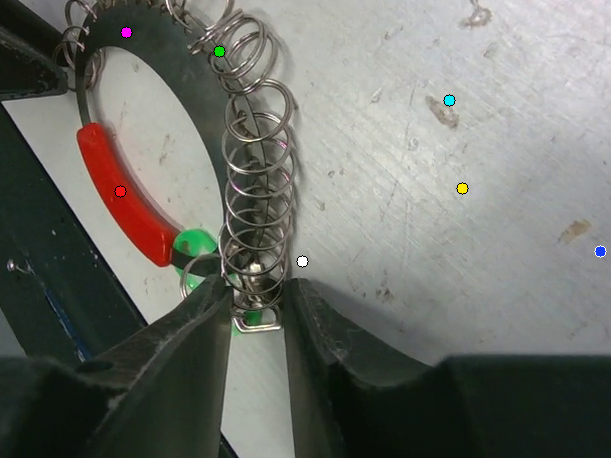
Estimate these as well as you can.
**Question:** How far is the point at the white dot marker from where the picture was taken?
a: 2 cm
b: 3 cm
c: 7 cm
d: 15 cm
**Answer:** d

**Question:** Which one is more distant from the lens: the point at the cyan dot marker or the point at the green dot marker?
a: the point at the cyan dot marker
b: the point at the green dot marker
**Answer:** b

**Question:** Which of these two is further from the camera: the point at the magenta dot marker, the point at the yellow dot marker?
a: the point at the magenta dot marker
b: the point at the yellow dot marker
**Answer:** a

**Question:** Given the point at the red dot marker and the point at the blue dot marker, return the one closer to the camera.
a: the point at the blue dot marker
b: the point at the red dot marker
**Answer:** a

